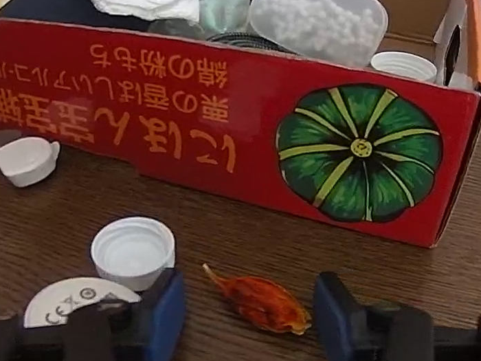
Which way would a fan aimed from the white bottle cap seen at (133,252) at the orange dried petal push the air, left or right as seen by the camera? right
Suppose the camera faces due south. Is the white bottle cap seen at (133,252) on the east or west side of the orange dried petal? east
